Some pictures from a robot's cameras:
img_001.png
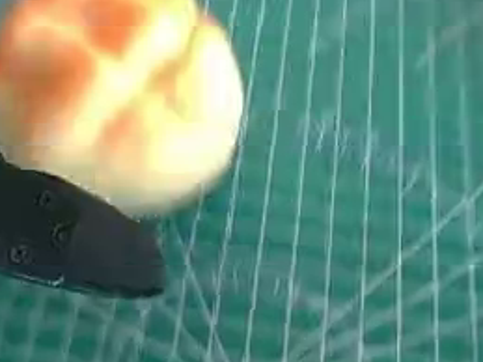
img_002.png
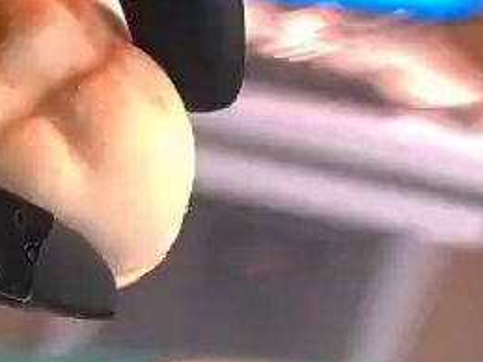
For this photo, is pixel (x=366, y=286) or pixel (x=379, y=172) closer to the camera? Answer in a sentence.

I'd say pixel (x=379, y=172).

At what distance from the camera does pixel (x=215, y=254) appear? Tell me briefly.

132.8 cm.

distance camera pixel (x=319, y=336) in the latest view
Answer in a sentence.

I'd estimate 139.1 cm.

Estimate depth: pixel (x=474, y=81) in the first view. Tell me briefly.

Roughly 25.6 cm.

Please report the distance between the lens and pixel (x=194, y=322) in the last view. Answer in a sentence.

Its depth is about 135.3 cm.

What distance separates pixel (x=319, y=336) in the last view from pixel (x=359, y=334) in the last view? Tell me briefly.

Best guess: 6.9 cm.

